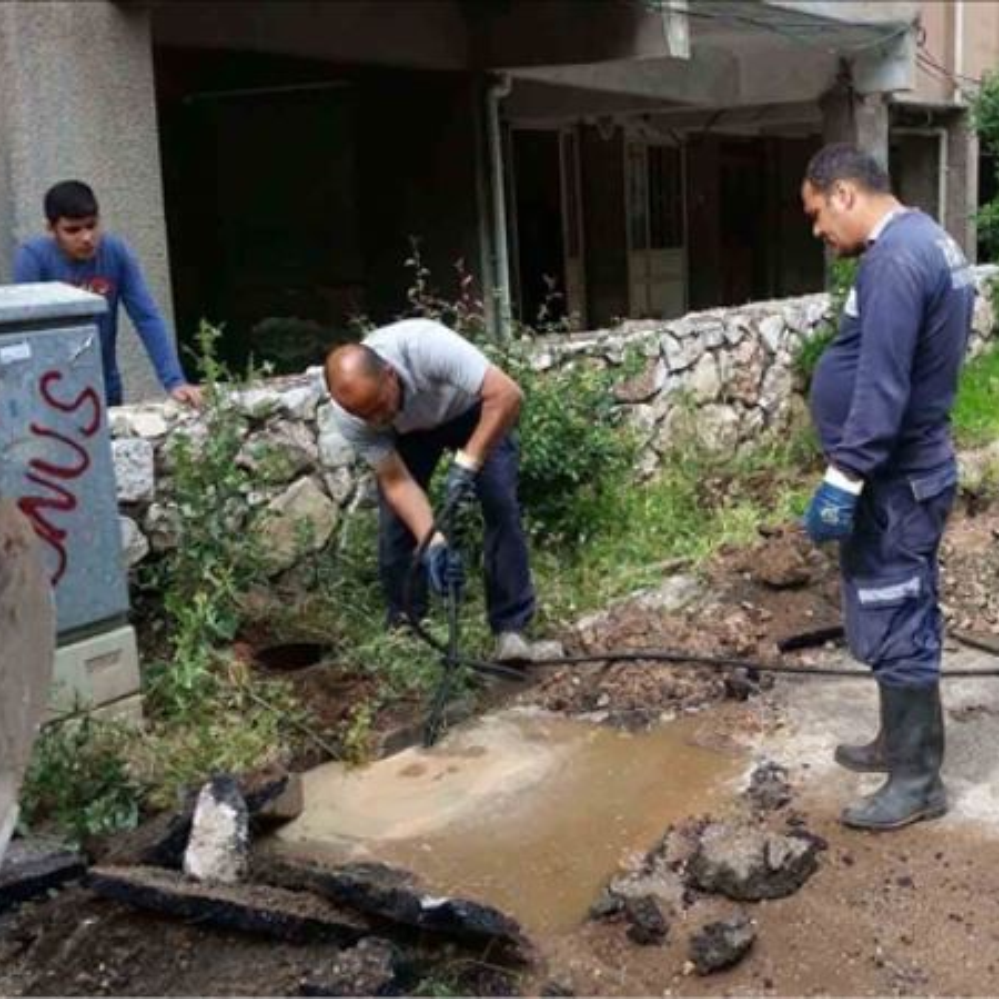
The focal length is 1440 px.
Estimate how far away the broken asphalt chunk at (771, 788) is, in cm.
416.0
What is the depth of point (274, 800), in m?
3.835
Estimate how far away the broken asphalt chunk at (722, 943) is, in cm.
321.3
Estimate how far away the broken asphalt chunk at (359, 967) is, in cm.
301.6
